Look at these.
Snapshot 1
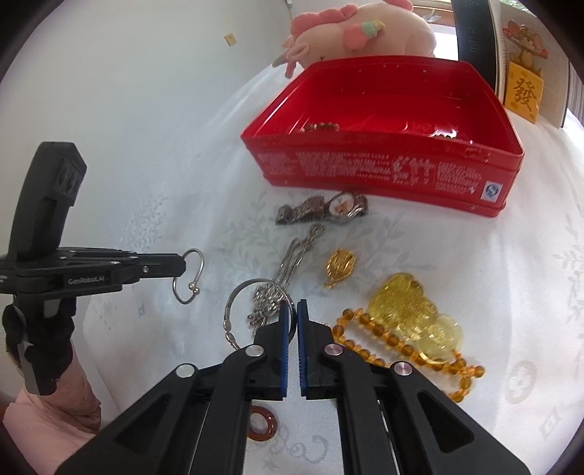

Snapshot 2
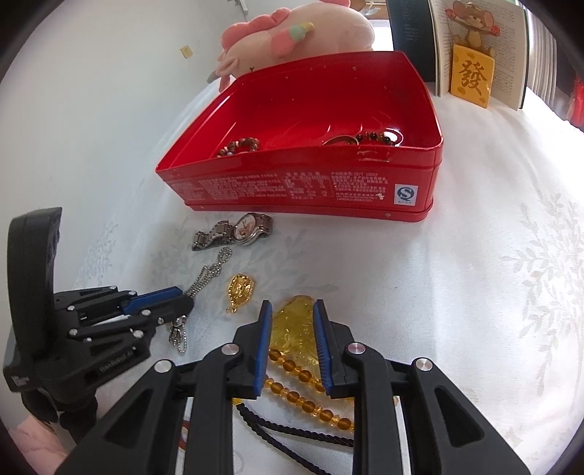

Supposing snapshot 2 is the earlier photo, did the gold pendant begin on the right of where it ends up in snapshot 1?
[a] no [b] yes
[a] no

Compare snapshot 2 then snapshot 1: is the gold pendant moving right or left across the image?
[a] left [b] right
[b] right

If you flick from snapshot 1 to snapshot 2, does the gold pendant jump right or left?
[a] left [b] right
[a] left

